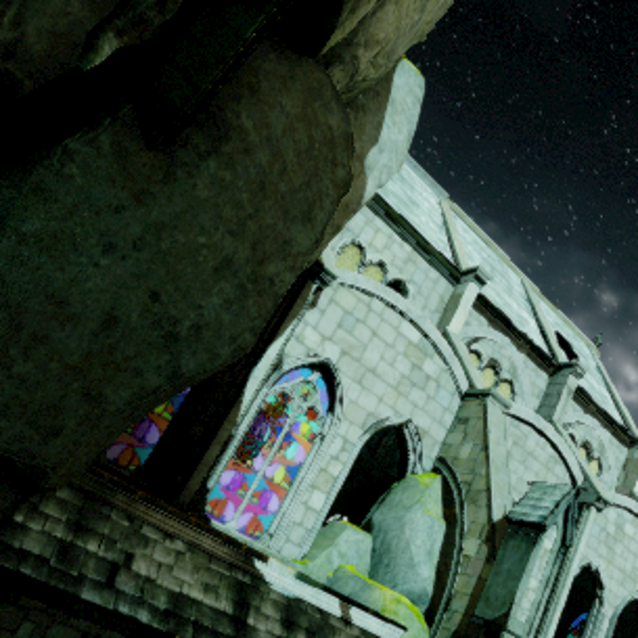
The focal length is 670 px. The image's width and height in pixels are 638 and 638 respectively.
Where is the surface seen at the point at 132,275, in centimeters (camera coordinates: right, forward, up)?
(-191, 765, 42)

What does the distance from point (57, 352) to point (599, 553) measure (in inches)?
763

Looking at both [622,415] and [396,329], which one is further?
[622,415]

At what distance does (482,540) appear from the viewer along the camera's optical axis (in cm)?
1441

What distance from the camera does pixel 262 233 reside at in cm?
872

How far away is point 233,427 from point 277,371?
6.07ft

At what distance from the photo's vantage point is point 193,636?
33.8ft

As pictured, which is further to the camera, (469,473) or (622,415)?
(622,415)

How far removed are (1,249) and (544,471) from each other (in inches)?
684

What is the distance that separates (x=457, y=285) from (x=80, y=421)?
17.0 metres

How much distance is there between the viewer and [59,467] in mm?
8053

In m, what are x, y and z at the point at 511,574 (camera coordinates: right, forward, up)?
(3.98, 12.93, -5.29)

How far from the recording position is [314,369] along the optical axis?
54.7 ft

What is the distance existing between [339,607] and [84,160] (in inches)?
380

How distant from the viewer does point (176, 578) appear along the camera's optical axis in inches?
430

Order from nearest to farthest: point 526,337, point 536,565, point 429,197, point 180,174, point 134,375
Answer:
point 180,174, point 134,375, point 536,565, point 526,337, point 429,197

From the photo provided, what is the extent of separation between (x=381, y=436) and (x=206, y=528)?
21162 mm

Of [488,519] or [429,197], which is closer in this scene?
[488,519]

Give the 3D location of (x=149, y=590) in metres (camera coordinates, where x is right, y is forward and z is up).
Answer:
(-2.53, 10.44, -4.21)

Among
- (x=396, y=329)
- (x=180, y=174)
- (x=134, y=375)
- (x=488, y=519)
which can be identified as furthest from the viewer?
(x=396, y=329)

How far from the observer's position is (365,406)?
55.6ft

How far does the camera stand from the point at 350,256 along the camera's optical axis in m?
28.6

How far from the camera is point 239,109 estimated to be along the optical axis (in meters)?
7.89
